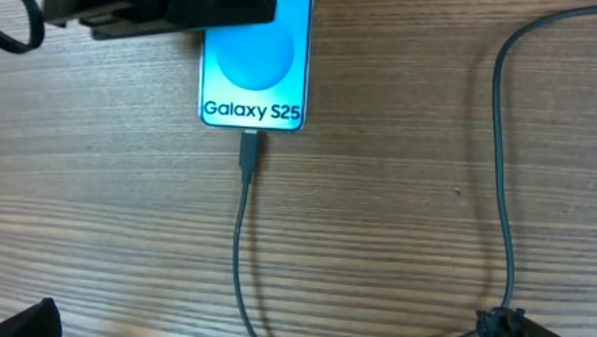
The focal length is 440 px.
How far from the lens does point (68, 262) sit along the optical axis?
13.43 inches

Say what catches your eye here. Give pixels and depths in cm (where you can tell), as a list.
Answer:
- phone (255,59): 28.7 cm
- thin black charger cable (238,277)

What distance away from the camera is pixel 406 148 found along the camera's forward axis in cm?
28.5

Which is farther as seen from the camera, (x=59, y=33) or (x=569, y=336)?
(x=59, y=33)

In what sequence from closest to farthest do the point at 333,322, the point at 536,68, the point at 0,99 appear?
the point at 536,68 → the point at 333,322 → the point at 0,99

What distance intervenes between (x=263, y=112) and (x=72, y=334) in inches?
9.61

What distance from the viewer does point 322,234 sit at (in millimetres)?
301

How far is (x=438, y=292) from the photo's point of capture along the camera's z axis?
0.291 m

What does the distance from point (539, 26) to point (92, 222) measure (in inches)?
13.08

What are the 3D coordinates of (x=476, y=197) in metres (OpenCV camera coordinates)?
(0.110, 0.018, 0.280)

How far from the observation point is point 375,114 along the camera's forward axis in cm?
28.6

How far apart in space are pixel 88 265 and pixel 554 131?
1.112ft

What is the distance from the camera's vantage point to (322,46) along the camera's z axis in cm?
28.7

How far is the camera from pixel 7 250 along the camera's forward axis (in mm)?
352

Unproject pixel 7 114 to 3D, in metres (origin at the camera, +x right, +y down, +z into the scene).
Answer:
(-0.234, -0.043, 0.338)

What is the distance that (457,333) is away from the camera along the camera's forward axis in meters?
0.291

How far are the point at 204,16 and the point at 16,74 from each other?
0.723 ft

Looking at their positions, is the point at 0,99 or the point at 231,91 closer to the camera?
the point at 231,91
